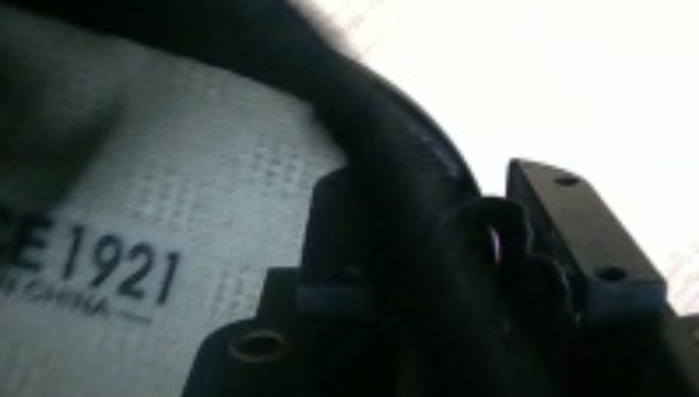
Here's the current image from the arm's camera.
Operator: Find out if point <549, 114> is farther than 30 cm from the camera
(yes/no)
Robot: No
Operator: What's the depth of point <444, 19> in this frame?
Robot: 14.8 cm
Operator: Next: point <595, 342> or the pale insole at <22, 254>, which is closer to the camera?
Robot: Point <595, 342>
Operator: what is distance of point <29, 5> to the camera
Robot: 11.5 cm
